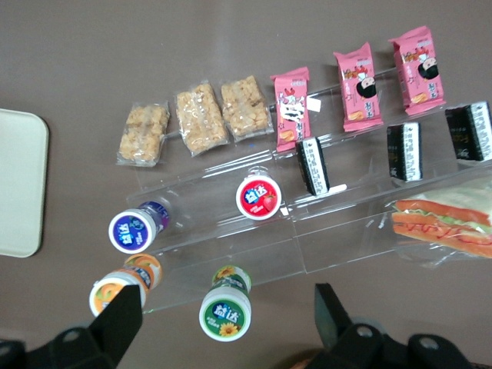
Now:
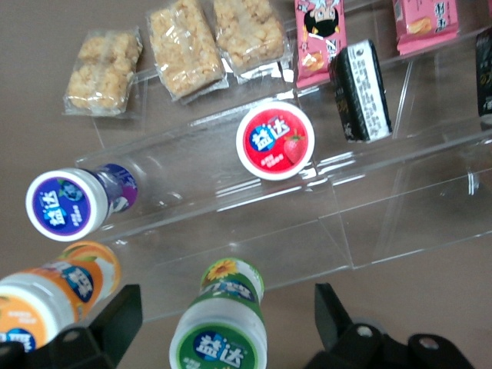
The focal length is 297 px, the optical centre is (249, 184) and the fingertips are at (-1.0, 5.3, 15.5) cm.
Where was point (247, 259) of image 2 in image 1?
[240, 266]
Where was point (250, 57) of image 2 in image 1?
[245, 130]
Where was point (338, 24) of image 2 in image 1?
[303, 113]
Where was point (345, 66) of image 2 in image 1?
[301, 152]
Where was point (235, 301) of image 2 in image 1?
[234, 288]
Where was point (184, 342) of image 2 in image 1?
[207, 308]
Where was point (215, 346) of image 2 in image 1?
[224, 311]
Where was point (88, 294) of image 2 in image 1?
[149, 284]
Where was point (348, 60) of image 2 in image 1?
[303, 148]
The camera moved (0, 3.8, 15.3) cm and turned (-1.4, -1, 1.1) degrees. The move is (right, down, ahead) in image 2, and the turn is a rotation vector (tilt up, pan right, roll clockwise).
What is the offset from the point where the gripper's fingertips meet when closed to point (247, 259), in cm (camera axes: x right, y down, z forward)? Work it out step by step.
Same point in image 1: (240, 266)
Lens distortion: small
Corrected for the turn = (240, 266) rotated by (1.4, 1, -1.1) degrees = (247, 258)
Parallax in y = 258 - 259 = -1 px, too small to triangulate
Depth ≈ 25.0 cm
Right of the camera = (x - centre x) × depth / focal length = (247 - 249) × 25.0 / 297 = -0.2 cm
Down from the camera = (y - centre y) × depth / focal length = (259 - 184) × 25.0 / 297 = 6.3 cm
From the fingertips = (right, down, depth) - fingertips = (-0.2, 6.3, 25.0) - (-1.0, 5.3, 15.5) = (0.8, 1.0, 9.5) cm
If I closed now, would that point be between the fingertips? no
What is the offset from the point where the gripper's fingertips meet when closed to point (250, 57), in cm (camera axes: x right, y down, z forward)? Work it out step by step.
Same point in image 1: (245, 130)
Lens distortion: small
Corrected for the turn = (245, 130) rotated by (1.4, 1, -1.1) degrees = (249, 123)
Parallax in y = 123 - 57 = 66 px
Pixels from centre = 123 - 184 = -61 px
Depth = (focal length × move down - pixels from centre × move ahead) / parallax = (297 × 3.8 - (-61) × 15.3) / 66 = (1128.6 - (-933.3)) / 66 = 2061.9 / 66 = 31.2 cm
Right of the camera ≈ 0.1 cm
Down from the camera ≈ -13.5 cm
From the fingertips = (right, down, depth) - fingertips = (0.1, -13.5, 31.2) - (-1.0, 5.3, 15.5) = (1.1, -18.8, 15.7) cm
If I closed now, would that point be between the fingertips? no
